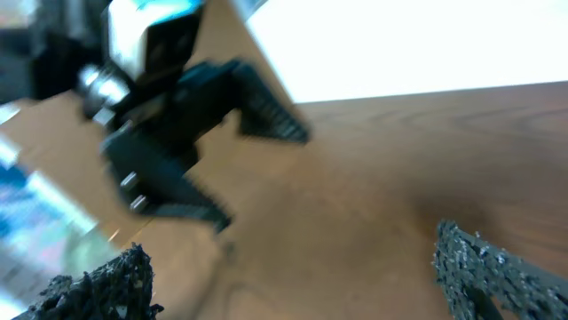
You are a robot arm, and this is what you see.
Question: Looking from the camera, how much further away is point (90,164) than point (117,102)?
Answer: Something like 0.666 metres.

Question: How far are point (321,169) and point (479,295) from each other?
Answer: It comes to 0.556 metres.

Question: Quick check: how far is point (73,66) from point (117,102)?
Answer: Best guess: 0.078 metres.

